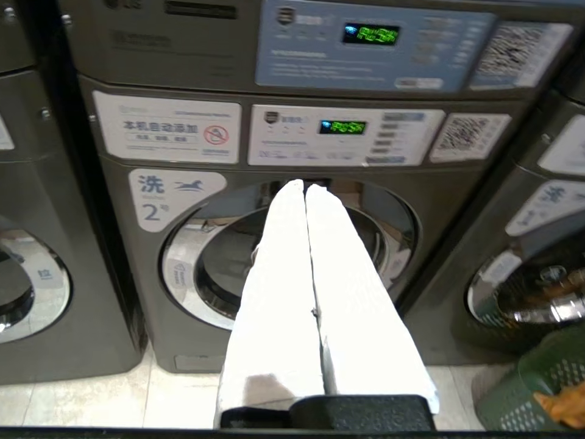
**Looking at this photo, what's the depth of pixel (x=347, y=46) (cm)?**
It's about 49.1 centimeters away.

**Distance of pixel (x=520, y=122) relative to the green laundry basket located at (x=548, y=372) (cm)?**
80.3 centimeters

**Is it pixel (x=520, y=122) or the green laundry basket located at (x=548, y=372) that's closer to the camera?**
It looks like pixel (x=520, y=122) is nearer.

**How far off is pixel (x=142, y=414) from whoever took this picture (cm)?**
I'd say 113.9 centimeters.

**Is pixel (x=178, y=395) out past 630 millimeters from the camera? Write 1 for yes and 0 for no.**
1

